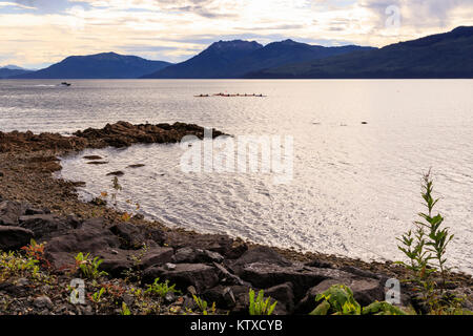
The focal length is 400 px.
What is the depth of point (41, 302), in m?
7.66
